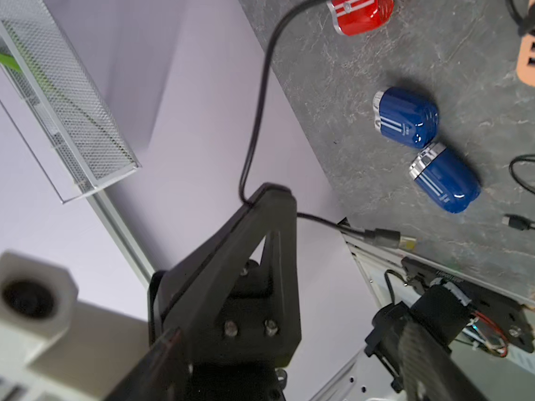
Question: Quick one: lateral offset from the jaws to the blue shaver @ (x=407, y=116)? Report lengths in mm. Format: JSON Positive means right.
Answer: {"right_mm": 116}

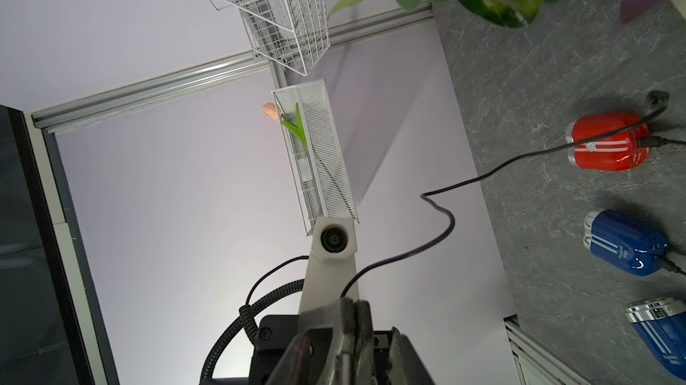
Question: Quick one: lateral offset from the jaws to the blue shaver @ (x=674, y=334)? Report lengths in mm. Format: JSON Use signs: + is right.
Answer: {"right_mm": 311}

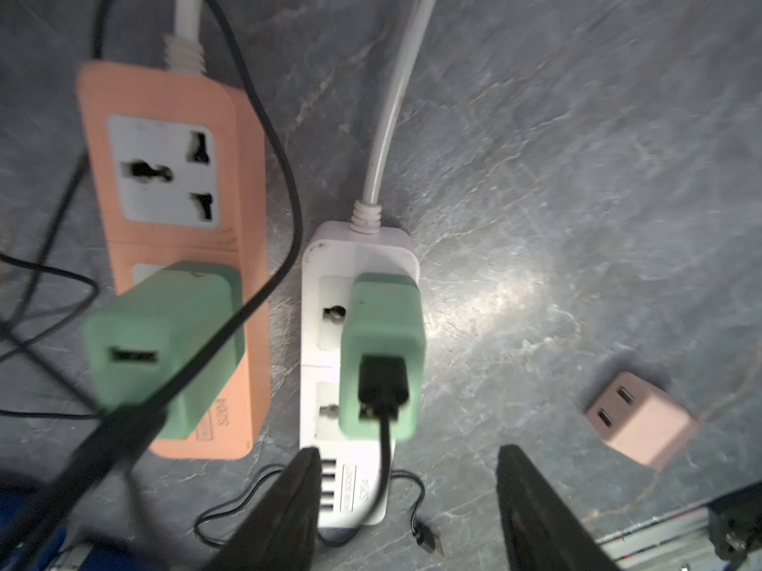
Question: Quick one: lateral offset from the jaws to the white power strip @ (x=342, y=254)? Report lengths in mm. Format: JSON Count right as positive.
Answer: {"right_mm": -24}

